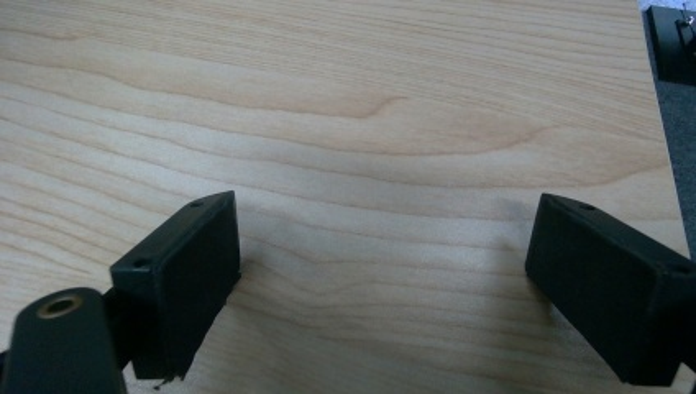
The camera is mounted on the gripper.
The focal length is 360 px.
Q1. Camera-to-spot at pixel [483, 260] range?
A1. approx. 4.0 inches

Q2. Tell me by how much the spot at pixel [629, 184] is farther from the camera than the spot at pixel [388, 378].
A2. approx. 1.0 inches

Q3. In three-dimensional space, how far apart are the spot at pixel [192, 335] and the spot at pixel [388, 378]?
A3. approx. 1.9 inches

